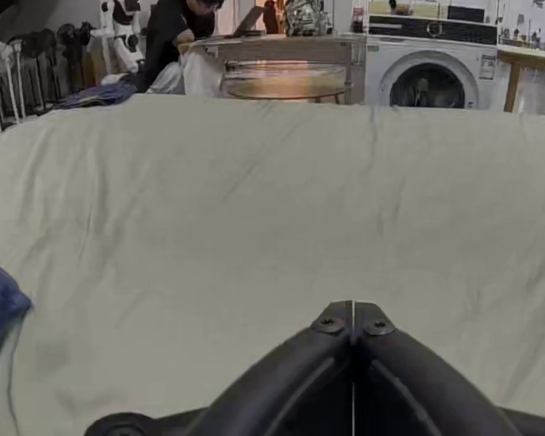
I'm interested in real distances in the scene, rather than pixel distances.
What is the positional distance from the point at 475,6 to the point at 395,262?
8.194 meters

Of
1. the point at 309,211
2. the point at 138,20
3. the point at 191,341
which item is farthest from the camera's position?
the point at 138,20

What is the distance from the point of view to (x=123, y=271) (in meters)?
0.368

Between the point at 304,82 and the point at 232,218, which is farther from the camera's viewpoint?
the point at 304,82

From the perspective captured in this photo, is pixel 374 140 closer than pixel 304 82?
Yes

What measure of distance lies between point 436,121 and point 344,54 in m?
0.969

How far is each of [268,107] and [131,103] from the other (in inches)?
19.88

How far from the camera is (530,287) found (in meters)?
0.264

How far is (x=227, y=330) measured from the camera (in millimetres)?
295

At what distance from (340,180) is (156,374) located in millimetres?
370

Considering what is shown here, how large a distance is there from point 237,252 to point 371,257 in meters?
0.150

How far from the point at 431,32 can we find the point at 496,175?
101.7cm

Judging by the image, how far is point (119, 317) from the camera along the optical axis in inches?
12.33

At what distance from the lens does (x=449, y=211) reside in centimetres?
39.5

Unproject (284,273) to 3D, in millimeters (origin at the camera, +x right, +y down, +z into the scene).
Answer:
(11, 58, 349)

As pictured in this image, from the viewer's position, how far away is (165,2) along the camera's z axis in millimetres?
1534

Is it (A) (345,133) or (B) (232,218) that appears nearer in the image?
(B) (232,218)

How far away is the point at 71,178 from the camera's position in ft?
1.839

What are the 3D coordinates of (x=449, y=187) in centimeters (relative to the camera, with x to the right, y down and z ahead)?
(26.2, -4.1, 44.4)

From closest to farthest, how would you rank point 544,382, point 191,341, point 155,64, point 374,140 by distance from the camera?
point 544,382
point 191,341
point 374,140
point 155,64

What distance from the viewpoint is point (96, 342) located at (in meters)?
0.287

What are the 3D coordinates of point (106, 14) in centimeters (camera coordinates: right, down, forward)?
(-207.2, -217.4, 309.3)

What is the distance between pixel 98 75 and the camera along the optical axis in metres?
4.381
